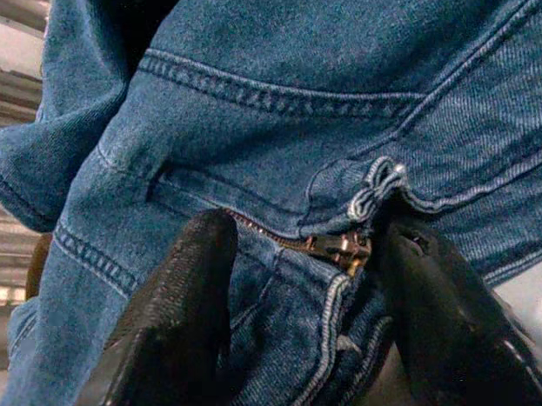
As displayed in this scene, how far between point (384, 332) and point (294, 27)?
0.09 metres

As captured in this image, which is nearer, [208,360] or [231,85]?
[208,360]

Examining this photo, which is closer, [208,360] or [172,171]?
[208,360]

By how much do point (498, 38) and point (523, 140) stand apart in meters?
0.03

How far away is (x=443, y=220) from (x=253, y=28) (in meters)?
0.08

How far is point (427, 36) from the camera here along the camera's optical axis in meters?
0.09

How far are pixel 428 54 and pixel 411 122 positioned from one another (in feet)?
0.06

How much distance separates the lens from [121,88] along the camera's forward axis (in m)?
0.13

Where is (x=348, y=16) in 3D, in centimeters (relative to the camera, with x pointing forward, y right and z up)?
(9.3, 2.1, 5.1)

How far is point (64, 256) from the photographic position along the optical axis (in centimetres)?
12.9

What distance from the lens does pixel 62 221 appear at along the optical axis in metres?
0.13

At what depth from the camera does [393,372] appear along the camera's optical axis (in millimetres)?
86

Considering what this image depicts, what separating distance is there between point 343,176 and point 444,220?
0.03 metres

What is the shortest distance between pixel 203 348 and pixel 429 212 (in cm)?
6.8

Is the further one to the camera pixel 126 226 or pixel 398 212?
pixel 126 226

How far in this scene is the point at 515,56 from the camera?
8.9 centimetres

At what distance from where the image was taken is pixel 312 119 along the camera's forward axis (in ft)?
0.35

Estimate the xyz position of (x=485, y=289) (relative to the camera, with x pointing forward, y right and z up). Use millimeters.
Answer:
(66, 41, -16)

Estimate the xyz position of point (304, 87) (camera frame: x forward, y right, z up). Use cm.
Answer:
(9.9, 1.0, 3.3)

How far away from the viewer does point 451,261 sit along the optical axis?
0.07 m

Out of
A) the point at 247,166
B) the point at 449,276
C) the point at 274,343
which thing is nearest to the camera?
the point at 449,276

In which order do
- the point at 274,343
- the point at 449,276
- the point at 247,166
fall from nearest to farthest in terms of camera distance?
the point at 449,276 → the point at 274,343 → the point at 247,166

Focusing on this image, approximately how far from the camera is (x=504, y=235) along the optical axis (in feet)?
0.30
